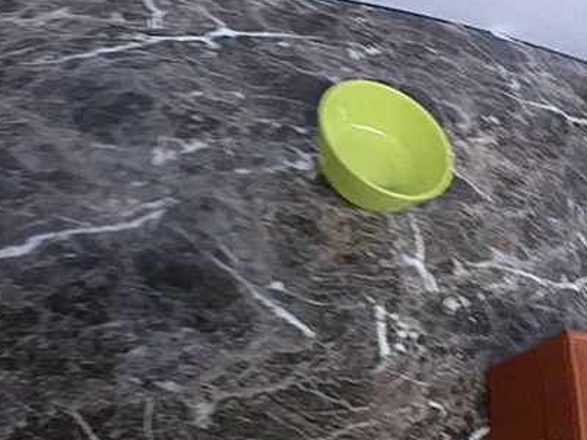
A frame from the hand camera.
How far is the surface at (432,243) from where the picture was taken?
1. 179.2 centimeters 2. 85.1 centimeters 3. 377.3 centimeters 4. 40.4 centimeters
4
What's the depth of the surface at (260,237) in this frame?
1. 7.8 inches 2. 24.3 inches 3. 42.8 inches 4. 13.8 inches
4
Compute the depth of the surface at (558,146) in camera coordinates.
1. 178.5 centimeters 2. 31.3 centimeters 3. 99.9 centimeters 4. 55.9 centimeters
4
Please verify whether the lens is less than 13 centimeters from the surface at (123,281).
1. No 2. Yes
1
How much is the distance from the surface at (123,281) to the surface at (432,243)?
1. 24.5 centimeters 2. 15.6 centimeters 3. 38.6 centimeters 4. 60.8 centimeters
1
